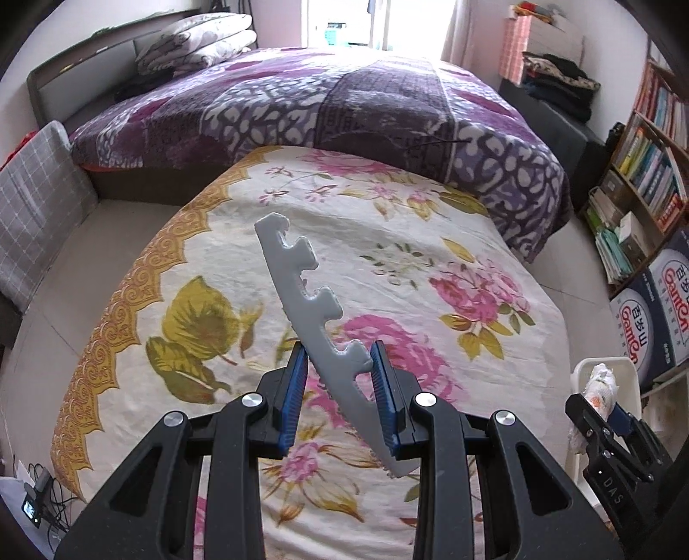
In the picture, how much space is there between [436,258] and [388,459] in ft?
0.839

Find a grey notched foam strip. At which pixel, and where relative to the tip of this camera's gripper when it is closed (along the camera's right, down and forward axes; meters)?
(302,302), offset (-0.017, -0.027, -0.007)

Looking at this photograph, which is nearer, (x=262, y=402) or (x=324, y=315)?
(x=262, y=402)

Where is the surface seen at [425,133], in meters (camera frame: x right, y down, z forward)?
(0.157, -0.278, 0.411)

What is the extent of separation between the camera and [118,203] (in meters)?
0.800

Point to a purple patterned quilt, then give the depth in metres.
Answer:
[345, 108], 0.420 metres

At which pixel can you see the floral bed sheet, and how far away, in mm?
(388,241), 323 mm

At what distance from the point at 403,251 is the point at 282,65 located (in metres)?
0.924

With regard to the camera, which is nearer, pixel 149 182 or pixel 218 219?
pixel 218 219

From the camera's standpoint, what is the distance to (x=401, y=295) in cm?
28.9

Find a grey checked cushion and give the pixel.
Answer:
[35, 203]

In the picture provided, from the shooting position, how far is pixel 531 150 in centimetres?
38.0

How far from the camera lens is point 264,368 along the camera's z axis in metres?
0.237

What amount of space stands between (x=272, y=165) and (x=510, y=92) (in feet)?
6.875

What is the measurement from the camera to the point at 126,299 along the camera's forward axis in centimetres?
26.7

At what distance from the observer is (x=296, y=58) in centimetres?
83.4

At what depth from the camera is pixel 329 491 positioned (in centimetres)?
17.8

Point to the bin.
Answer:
(581, 375)

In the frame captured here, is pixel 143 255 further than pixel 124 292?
Yes

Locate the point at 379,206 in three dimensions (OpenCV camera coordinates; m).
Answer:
(0.056, -0.110, 0.356)

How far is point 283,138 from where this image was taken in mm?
474

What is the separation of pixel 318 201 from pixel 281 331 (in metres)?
0.188
